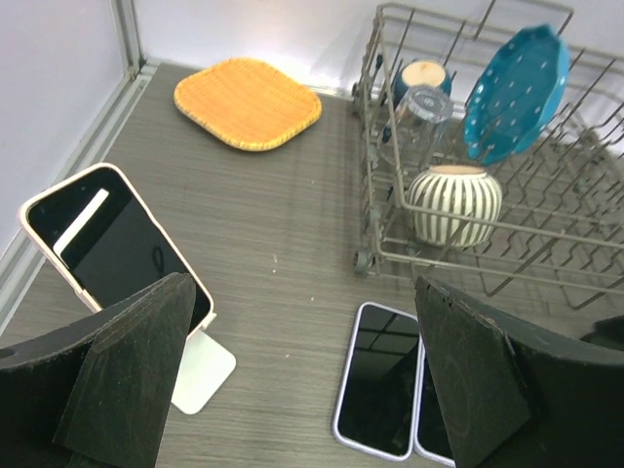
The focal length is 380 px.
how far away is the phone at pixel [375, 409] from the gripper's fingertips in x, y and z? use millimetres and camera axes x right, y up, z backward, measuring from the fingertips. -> (64, -147, -216)
